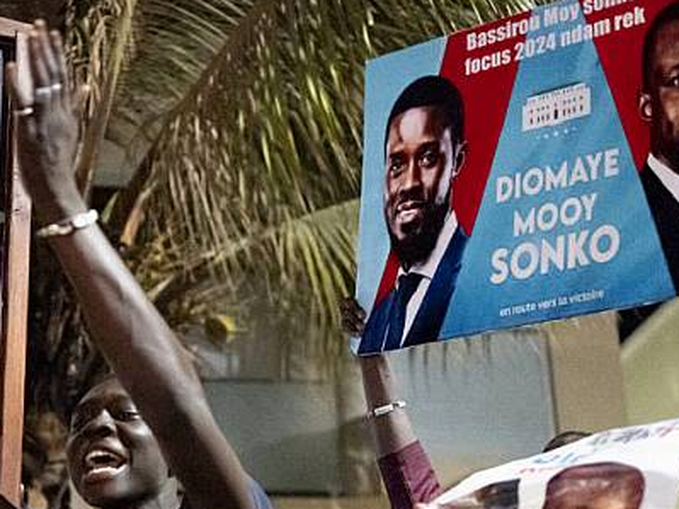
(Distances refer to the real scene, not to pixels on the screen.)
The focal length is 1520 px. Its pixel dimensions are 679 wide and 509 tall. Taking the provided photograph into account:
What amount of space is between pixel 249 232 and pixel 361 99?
1.07 meters

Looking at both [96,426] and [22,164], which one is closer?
[22,164]

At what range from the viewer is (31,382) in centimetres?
687

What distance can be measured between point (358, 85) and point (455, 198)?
3134 mm

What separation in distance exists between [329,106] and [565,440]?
3264mm

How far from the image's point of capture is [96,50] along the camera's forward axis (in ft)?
20.5

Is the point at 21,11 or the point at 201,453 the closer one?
the point at 201,453

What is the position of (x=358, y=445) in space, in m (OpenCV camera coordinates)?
(0.14, 1.47, 11.67)

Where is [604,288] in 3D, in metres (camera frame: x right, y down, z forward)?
(0.52, 0.07, 3.01)

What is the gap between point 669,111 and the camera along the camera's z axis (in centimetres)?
298

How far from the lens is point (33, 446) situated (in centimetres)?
681

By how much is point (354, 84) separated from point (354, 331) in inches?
121

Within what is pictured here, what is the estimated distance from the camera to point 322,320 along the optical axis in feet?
27.5

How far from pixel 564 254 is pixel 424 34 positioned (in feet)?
10.3

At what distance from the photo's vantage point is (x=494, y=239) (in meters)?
3.12

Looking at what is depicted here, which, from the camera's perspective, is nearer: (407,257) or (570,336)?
(407,257)

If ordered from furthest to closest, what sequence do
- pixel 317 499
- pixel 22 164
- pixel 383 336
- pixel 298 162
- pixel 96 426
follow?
pixel 317 499 > pixel 298 162 > pixel 383 336 > pixel 96 426 > pixel 22 164

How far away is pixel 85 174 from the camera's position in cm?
639

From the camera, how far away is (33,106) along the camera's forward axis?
86.1 inches

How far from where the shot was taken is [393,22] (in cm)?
631

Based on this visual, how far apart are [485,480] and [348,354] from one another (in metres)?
7.37

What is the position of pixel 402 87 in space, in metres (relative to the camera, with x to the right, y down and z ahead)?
(0.14, -0.36, 3.34)

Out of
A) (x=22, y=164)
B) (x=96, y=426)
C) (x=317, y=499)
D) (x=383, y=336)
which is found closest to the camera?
(x=22, y=164)
